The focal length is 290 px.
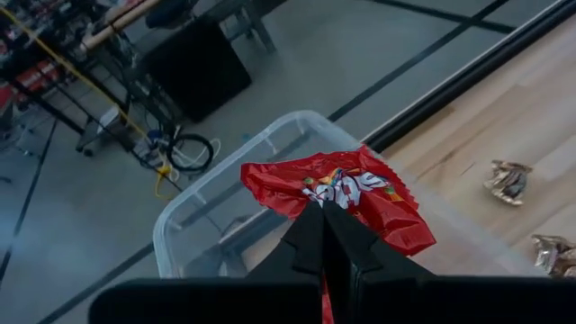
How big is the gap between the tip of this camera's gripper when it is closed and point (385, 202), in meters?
0.035

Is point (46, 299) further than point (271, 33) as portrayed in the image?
No

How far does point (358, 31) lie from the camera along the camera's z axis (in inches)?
91.37

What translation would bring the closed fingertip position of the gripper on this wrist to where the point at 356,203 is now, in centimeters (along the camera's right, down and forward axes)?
(1.9, -0.2, 1.7)

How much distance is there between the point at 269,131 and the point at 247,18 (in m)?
2.748

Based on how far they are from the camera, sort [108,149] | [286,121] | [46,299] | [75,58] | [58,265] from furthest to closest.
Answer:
[108,149] → [75,58] → [58,265] → [46,299] → [286,121]

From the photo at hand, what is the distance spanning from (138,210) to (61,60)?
1497 millimetres

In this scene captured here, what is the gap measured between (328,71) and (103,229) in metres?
1.987

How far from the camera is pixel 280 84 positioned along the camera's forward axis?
2.300 meters

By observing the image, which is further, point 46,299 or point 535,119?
point 46,299

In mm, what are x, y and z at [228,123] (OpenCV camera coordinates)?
(-477, -315, 2250)

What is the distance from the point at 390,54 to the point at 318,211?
2.139 meters

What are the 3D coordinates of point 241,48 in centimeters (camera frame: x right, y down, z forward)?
(-50.1, -120.6, 301.0)

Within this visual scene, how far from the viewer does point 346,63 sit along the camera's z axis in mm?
2112

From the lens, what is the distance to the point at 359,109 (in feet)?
5.811

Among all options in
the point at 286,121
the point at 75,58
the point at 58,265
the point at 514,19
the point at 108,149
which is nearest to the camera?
the point at 286,121

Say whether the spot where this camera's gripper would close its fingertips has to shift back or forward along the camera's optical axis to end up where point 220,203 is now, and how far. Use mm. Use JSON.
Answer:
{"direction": "forward", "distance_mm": 174}

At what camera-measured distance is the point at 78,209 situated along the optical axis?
7.842 ft

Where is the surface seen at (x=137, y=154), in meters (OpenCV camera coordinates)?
(-1.324, -0.088, 2.512)

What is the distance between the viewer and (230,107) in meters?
2.384

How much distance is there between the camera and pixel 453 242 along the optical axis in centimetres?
29.6

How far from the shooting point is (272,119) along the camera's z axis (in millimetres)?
2060

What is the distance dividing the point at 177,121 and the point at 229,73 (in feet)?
2.054

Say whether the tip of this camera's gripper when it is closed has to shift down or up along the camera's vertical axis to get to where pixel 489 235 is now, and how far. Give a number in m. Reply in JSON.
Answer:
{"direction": "down", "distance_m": 0.049}

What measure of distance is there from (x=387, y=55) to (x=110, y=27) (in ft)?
6.378

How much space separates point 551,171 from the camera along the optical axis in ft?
0.982

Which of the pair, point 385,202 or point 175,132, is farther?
point 175,132
